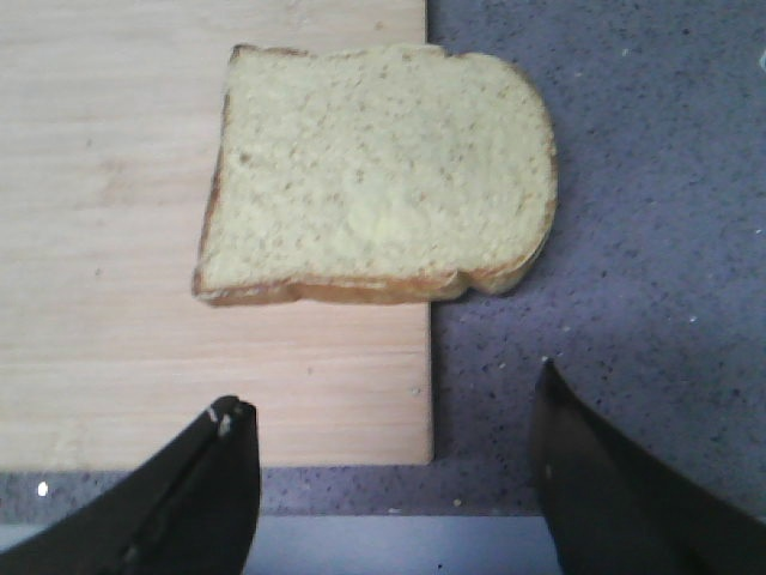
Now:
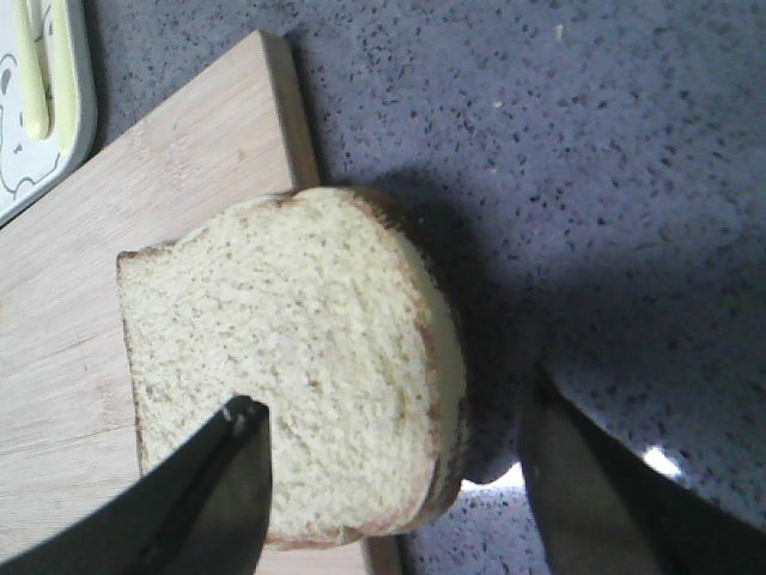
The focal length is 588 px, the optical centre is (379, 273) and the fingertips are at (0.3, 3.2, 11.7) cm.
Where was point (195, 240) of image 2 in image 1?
[348, 56]
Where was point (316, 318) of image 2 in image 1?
[462, 133]
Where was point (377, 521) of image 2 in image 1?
[488, 268]
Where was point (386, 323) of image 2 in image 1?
[522, 148]
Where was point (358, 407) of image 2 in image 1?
[485, 196]
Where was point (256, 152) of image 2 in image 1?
[395, 29]
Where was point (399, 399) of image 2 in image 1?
[522, 194]
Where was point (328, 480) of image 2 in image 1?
[447, 240]
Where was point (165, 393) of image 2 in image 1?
[268, 161]
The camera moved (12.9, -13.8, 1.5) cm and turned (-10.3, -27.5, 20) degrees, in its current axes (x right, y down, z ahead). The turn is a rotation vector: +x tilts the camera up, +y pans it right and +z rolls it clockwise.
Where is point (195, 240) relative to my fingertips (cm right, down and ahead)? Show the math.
In image 1: (348, 56)
Lens distortion: small
Without the rotation = (348, 56) rotated by (10.3, 27.5, -20) degrees = (542, -118)
Parallax in y = -118 - 240 = -358 px
Pixels from centre = -118 - 273 = -391 px
Depth = (focal length × move down - pixels from centre × move ahead) / parallax = (588 × (-13.8) - (-391) × 1.5) / (-358) = (-8114.4 - (-586.5)) / (-358) = -7527.9 / (-358) = 21.0 cm
Right of the camera = (x - centre x) × depth / focal length = (195 - 379) × 21.0 / 588 = -6.6 cm
Down from the camera = (y - centre y) × depth / focal length = (240 - 273) × 21.0 / 588 = -1.2 cm
From the fingertips = (right, down, depth) - fingertips = (-6.6, -1.2, 21.0) - (0.3, 3.2, 11.7) = (-6.9, -4.4, 9.3) cm
Between the fingers? no
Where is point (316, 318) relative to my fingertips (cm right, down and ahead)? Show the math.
In image 1: (462, 133)
Lens distortion: small
Without the rotation = (462, 133) rotated by (10.3, 27.5, -20) degrees = (715, -110)
Parallax in y = -110 - 318 = -428 px
Pixels from centre = -110 - 273 = -383 px
Depth = (focal length × move down - pixels from centre × move ahead) / parallax = (588 × (-13.8) - (-383) × 1.5) / (-428) = (-8114.4 - (-574.5)) / (-428) = -7539.9 / (-428) = 17.6 cm
Right of the camera = (x - centre x) × depth / focal length = (316 - 379) × 17.6 / 588 = -1.9 cm
Down from the camera = (y - centre y) × depth / focal length = (318 - 273) × 17.6 / 588 = 1.3 cm
From the fingertips = (right, down, depth) - fingertips = (-1.9, 1.3, 17.6) - (0.3, 3.2, 11.7) = (-2.2, -1.9, 5.9) cm
Between the fingers? no
